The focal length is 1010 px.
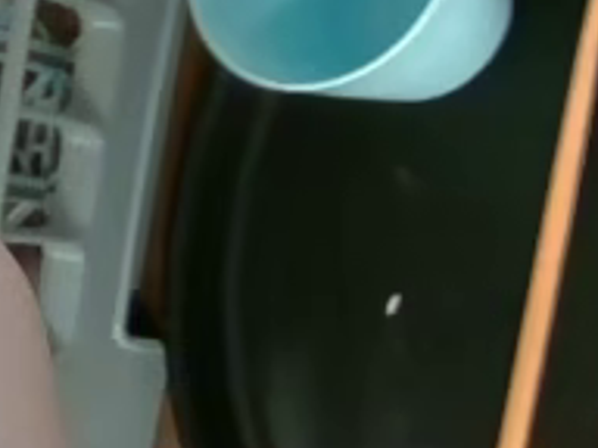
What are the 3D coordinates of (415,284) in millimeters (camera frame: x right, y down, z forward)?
(36, 20, 345)

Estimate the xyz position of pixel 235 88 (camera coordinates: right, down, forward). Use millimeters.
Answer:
(-24, -48, 366)

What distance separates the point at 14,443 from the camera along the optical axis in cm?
7.8

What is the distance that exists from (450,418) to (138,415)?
114mm

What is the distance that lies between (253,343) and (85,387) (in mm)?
63

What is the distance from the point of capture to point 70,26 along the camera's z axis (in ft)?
1.07

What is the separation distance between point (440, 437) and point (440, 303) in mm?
43

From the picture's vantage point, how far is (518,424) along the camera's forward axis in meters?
0.33

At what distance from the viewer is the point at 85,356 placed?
0.35 m

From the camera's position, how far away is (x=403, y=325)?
34.6 cm

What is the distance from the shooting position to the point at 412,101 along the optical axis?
349 millimetres

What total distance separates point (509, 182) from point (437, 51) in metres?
0.06

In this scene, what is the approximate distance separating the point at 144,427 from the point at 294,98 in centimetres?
13.5

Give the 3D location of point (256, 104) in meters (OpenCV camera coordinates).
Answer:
(-0.016, -0.043, 0.370)

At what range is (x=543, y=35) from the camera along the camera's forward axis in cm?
33.2

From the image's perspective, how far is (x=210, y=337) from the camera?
1.216 feet

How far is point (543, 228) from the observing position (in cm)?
32.7
